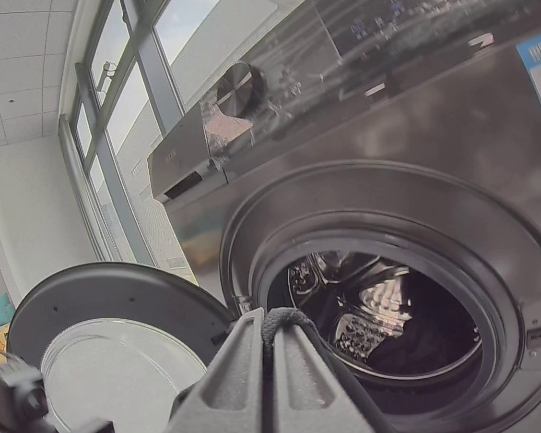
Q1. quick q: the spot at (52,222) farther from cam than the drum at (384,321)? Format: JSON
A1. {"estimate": true}

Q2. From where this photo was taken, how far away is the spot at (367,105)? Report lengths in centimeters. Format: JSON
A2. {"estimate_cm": 17.5}

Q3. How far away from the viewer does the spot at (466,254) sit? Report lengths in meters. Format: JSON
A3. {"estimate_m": 0.179}

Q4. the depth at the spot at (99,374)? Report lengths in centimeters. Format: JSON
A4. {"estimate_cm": 28.4}

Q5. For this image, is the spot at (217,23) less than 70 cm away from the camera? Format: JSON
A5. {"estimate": false}

